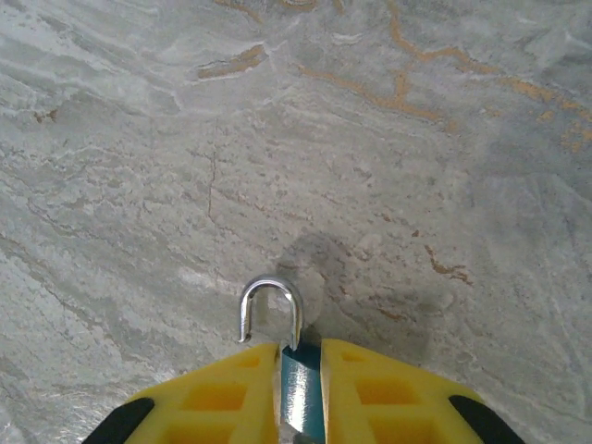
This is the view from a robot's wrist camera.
What's the depth to the padlock at [302, 392]? Reply in plain English.
Its depth is about 11.0 centimeters.

Horizontal and vertical move so the jaws point at the padlock at [302, 392]? Reply in plain English.
0.0 centimeters to the right and 2.2 centimeters down.

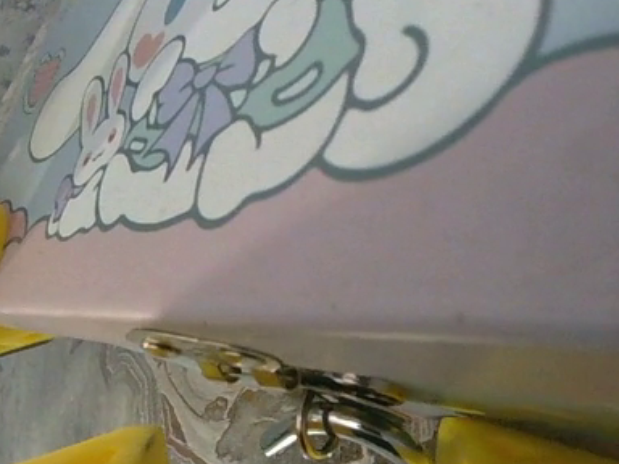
What's the depth to the silvery shackle at [378, 445]? Reply in plain English.
Its depth is about 7.8 centimeters.

Horizontal and vertical move so the jaws point at the silvery shackle at [378, 445]? Reply in plain English.
0.9 centimeters to the right and 1.3 centimeters up.

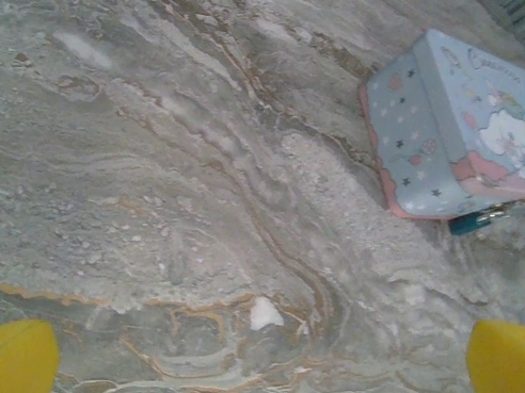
What's the depth to the padlock? Reply in plain English.
Its depth is about 34.5 centimeters.

